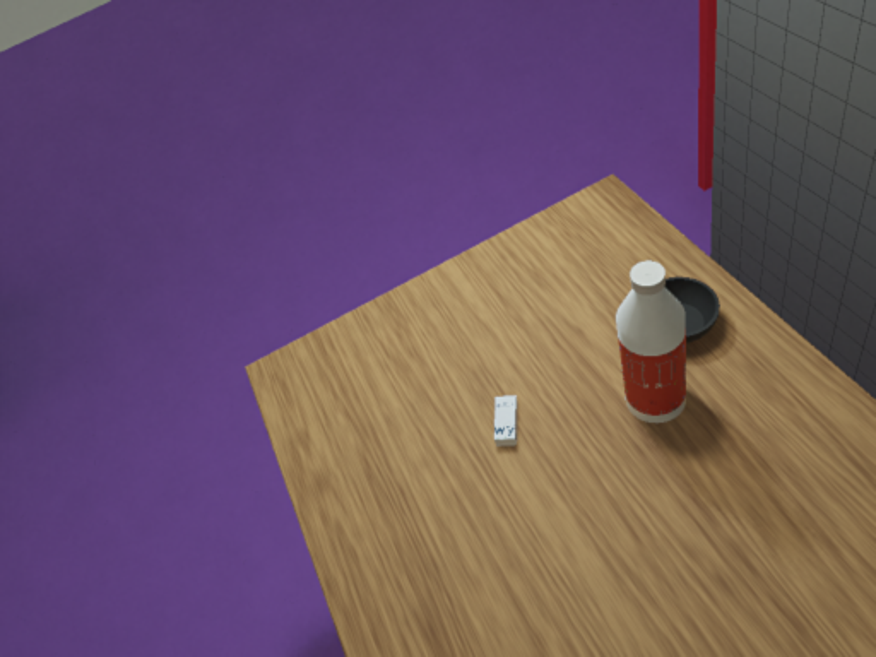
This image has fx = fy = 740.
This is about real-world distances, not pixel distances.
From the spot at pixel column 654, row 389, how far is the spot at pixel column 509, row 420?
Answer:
about 0.166 metres
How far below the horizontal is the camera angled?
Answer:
about 48°
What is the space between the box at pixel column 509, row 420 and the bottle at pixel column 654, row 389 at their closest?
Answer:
about 0.121 metres
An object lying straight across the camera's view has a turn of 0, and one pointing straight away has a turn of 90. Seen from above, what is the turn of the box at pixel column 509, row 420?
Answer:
about 85°
